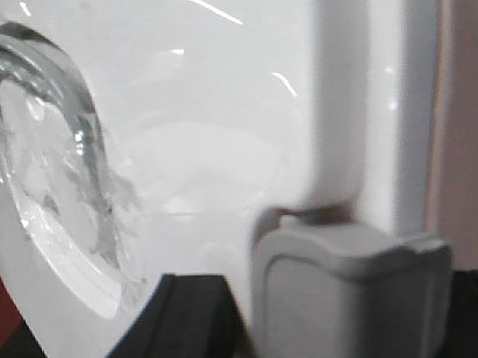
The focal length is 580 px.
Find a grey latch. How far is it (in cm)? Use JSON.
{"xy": [351, 314], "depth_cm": 8.3}
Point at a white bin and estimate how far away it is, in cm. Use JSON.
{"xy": [201, 47], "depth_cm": 10.8}
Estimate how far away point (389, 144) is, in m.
0.090
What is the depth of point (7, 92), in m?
0.197
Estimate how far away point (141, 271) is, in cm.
16.0
